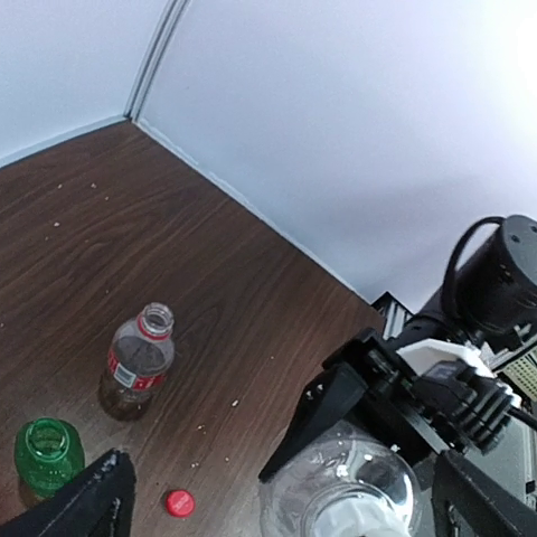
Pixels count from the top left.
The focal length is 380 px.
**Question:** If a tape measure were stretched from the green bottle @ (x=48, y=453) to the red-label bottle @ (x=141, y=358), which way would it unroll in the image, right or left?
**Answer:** Right

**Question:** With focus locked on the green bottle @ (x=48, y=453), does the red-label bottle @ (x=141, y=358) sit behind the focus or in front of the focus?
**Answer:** Behind the focus

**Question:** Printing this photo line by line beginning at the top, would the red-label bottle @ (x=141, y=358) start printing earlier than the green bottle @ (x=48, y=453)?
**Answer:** Yes

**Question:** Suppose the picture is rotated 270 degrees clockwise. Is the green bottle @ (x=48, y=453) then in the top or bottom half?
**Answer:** Bottom

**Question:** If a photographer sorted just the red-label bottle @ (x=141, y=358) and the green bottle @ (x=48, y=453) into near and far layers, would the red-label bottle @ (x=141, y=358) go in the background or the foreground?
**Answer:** The background

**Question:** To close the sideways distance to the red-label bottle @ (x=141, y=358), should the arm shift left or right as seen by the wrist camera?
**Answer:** Left

